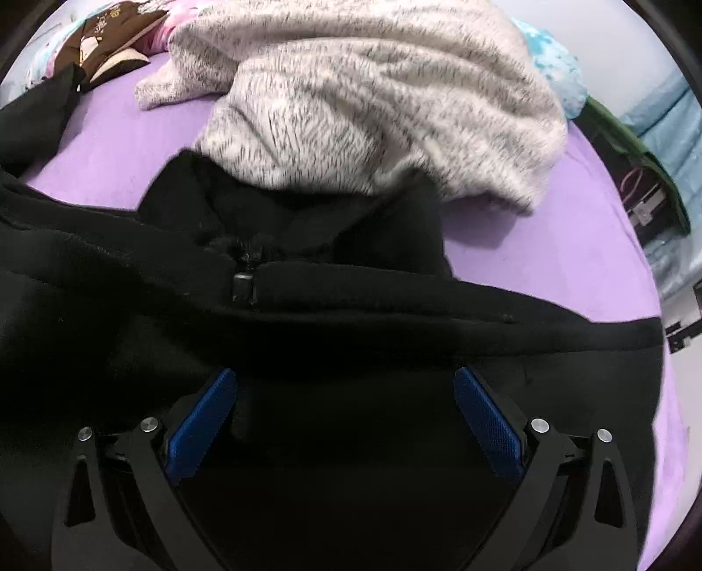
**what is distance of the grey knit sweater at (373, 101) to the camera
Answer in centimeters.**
Approximately 11.2cm.

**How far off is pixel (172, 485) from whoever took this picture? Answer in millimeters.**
Approximately 46mm.

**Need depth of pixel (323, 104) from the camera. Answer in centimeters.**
Approximately 11.9cm.

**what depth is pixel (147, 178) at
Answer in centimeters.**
Approximately 16.8cm.

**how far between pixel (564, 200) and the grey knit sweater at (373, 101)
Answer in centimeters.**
Approximately 28.9cm.

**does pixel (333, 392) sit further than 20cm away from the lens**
No.

